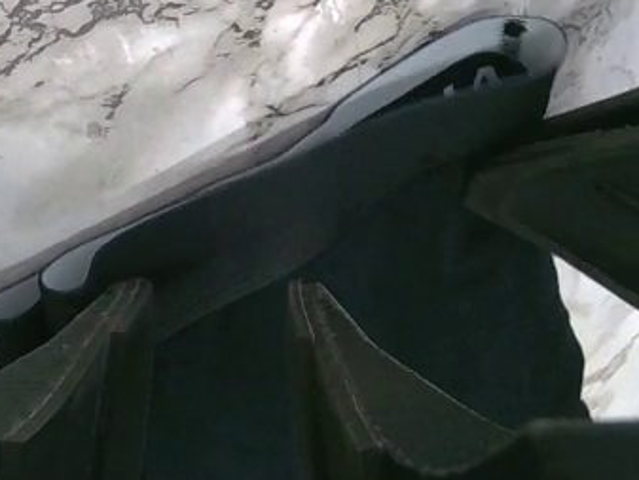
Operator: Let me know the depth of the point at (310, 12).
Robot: about 16.8 centimeters
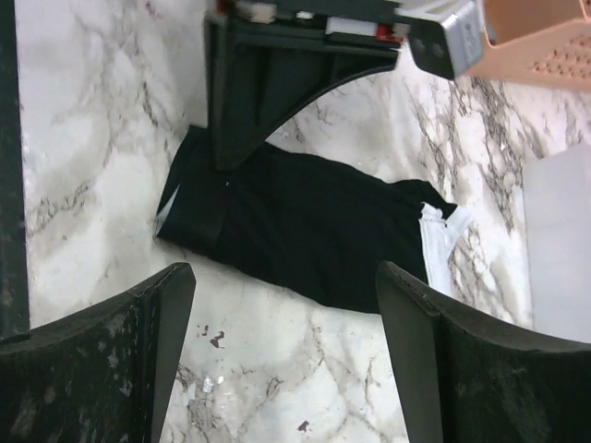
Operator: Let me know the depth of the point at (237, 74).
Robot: about 18.4 centimeters
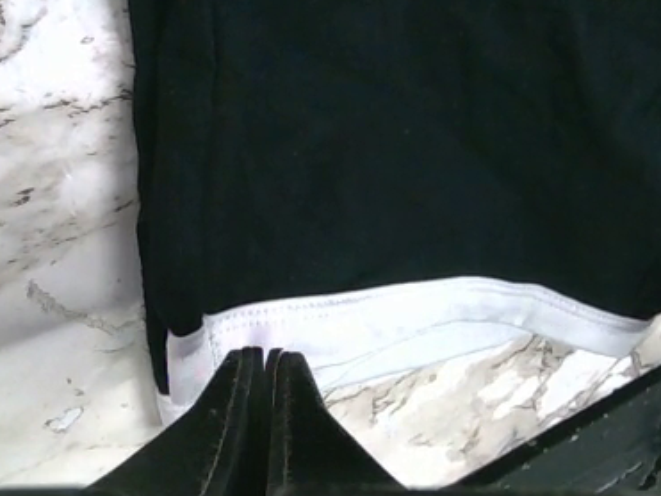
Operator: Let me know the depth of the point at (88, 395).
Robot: about 16.8 centimeters
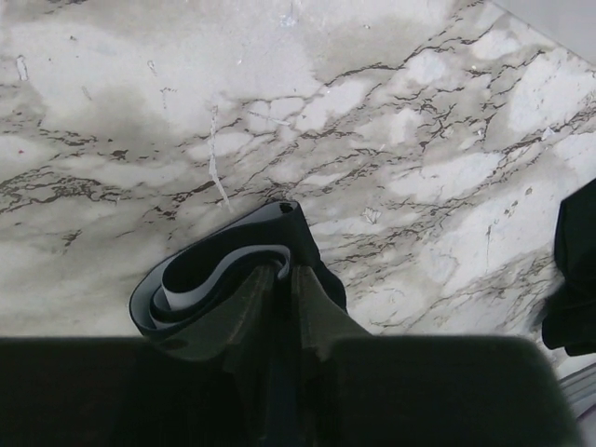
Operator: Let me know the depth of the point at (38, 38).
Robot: about 10.2 centimeters
